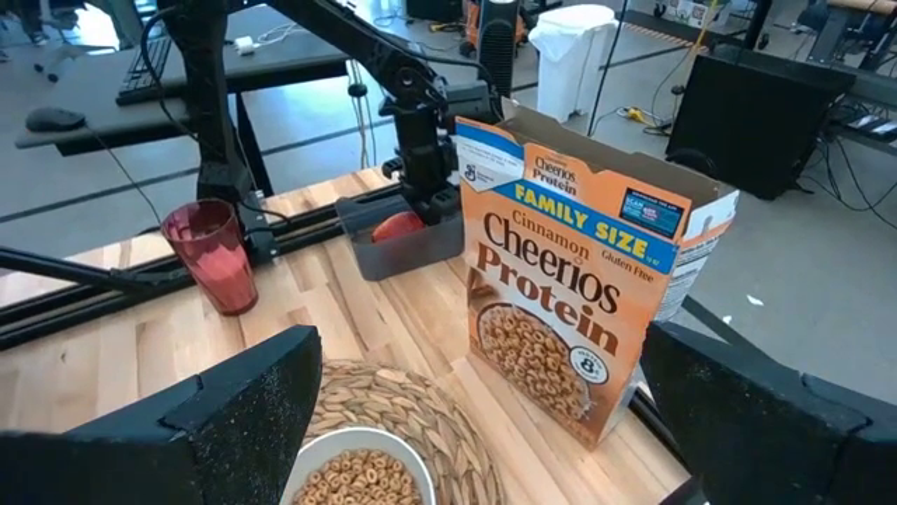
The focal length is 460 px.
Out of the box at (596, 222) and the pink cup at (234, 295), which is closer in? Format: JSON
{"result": "box"}
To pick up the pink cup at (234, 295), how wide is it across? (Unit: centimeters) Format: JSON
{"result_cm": 8.0}
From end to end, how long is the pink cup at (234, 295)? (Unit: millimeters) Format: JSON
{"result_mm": 167}
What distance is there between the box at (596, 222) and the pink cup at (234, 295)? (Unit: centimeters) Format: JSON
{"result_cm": 52.5}
